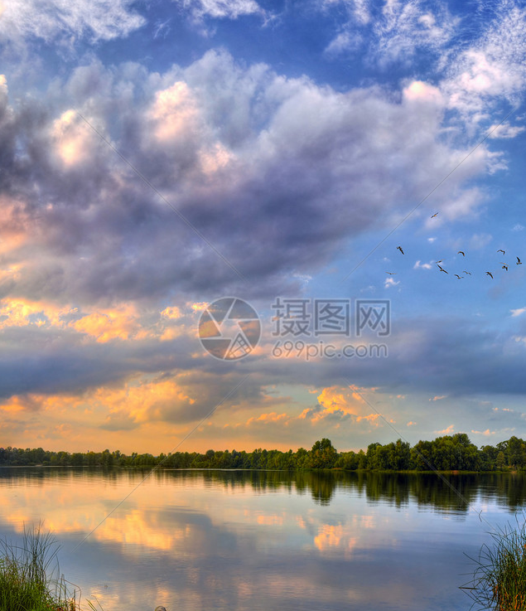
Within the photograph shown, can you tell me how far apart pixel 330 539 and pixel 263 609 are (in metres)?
16.1

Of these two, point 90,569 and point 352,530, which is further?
point 352,530

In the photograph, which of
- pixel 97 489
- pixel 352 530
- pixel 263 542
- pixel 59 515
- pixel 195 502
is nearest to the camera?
pixel 263 542

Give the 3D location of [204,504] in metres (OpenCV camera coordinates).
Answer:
(-5.99, 20.67, 53.93)

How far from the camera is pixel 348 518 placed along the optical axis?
1662 inches

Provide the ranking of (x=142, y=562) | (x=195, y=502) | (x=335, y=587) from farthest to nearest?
(x=195, y=502) > (x=142, y=562) > (x=335, y=587)

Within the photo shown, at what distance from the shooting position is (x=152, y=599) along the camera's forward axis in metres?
17.2

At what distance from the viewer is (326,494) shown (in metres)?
69.2

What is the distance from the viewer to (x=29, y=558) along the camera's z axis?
11851 mm

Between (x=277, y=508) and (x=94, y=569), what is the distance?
3008 cm

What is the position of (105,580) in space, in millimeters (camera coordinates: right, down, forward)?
(-5953, 10525, 19989)

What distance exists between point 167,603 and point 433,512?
36282 millimetres

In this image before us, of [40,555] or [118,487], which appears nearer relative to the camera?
[40,555]

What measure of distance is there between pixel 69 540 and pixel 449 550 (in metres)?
21.1

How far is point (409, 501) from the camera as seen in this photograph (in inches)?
2245

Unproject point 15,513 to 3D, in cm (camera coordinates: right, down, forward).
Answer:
(-1987, 1693, 4309)

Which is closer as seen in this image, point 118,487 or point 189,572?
point 189,572

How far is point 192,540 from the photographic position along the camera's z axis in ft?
99.4

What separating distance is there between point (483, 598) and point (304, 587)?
6400 millimetres

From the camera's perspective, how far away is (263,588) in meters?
19.2

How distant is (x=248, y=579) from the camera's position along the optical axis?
2054 cm

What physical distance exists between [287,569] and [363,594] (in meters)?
5.25

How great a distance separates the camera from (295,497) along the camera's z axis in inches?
2513
